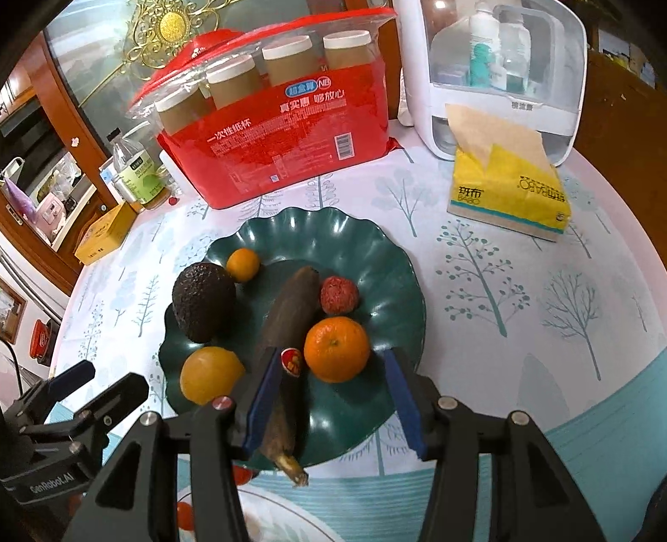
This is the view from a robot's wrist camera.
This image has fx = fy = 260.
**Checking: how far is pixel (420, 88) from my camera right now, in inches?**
9.5

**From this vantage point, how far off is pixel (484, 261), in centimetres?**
21.4

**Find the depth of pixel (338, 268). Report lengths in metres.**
0.234

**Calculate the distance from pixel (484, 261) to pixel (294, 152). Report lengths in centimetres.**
24.9

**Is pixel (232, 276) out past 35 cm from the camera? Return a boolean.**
False

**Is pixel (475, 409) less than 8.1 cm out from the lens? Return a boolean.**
False

